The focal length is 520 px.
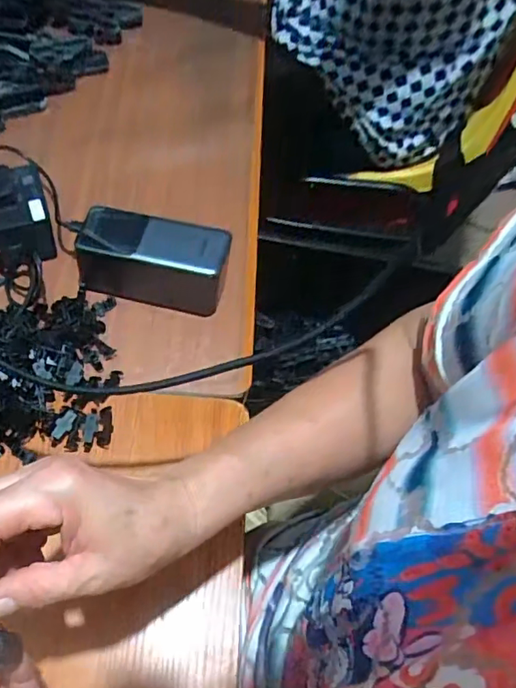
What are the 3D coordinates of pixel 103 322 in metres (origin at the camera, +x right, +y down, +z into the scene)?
(-0.142, -0.013, 0.472)

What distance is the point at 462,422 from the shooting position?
0.279 metres

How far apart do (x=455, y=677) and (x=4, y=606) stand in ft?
0.657

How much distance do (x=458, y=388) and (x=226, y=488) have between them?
12.2 centimetres

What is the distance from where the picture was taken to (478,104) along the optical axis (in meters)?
1.024

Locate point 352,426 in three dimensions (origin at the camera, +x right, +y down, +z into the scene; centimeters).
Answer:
(5.4, 5.9, 34.8)

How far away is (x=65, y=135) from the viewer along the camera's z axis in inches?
24.51

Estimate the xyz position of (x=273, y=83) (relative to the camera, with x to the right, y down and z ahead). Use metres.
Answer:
(-0.004, -0.329, 0.886)

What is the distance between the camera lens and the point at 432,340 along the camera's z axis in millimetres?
352

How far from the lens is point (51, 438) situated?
0.393m

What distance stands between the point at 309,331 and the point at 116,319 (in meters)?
0.665

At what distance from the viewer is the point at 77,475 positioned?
0.232 meters

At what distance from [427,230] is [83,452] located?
79.6 centimetres

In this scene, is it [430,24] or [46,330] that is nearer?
[46,330]

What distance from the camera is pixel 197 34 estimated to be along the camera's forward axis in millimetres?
787

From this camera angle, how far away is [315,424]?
0.337 meters

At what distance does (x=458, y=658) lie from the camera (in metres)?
0.200

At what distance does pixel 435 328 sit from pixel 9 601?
28.6 cm

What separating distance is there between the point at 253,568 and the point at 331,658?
158 millimetres
